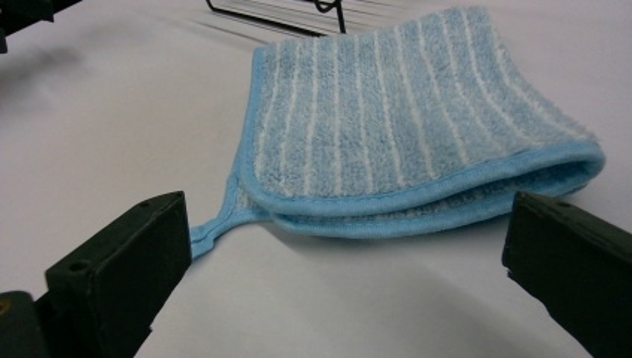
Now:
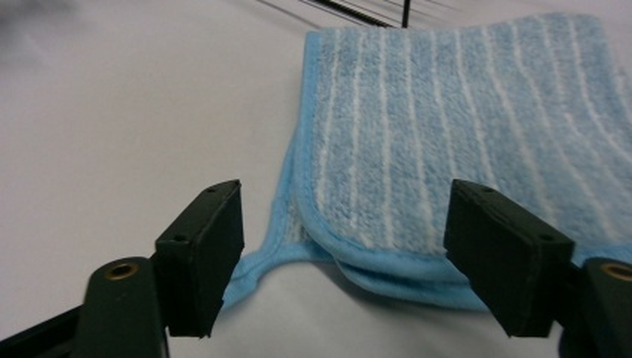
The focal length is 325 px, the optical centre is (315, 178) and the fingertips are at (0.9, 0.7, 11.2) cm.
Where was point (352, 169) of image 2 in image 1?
[283, 144]
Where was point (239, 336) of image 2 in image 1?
[200, 283]
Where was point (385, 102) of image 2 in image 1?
[316, 93]
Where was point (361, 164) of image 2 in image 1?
[290, 140]
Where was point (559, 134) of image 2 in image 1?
[446, 98]
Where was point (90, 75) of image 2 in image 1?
[91, 108]
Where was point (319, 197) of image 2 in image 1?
[257, 168]
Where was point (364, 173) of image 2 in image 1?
[291, 146]
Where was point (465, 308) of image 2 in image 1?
[369, 237]
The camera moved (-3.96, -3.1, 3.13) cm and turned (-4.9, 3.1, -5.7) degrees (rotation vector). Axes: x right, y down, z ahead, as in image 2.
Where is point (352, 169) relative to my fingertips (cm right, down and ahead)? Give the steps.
In image 1: (283, 144)
Lens distortion: small
Without the rotation = (283, 144) rotated by (4.9, -3.1, 5.7) degrees = (270, 111)
Disparity in x = 270 - 352 = -82 px
Pixels from centre = 270 - 315 = -45 px
Depth = (focal length × move right - pixels from centre × move ahead) / disparity = (325 × (-3.96) - (-45) × 3.13) / (-82) = (-1287 - (-140.85)) / (-82) = -1146.15 / (-82) = 14.0 cm
Right of the camera = (x - centre x) × depth / focal length = (352 - 315) × 14.0 / 325 = 1.6 cm
Down from the camera = (y - centre y) × depth / focal length = (169 - 178) × 14.0 / 325 = -0.4 cm
Offset = (right, down, depth) - fingertips = (1.6, -0.4, 14.0) - (0.9, 0.7, 11.2) = (0.7, -1.1, 2.8) cm
If I closed now, would that point be between the fingertips? no
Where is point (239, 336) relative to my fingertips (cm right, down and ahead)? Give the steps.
In image 1: (200, 283)
Lens distortion: small
Without the rotation = (200, 283) rotated by (4.9, -3.1, 5.7) degrees = (174, 242)
Disparity in y = 242 - 336 = -94 px
Pixels from centre = 242 - 178 = 64 px
Depth = (focal length × move down - pixels from centre × move ahead) / disparity = (325 × (-3.1) - 64 × 3.13) / (-94) = (-1007.5 - 200.32) / (-94) = -1207.82 / (-94) = 12.8 cm
Right of the camera = (x - centre x) × depth / focal length = (239 - 315) × 12.8 / 325 = -3.0 cm
Down from the camera = (y - centre y) × depth / focal length = (336 - 178) × 12.8 / 325 = 6.2 cm
Offset = (right, down, depth) - fingertips = (-3.0, 6.2, 12.8) - (0.9, 0.7, 11.2) = (-3.9, 5.5, 1.6) cm
If I closed now, would that point be between the fingertips? no
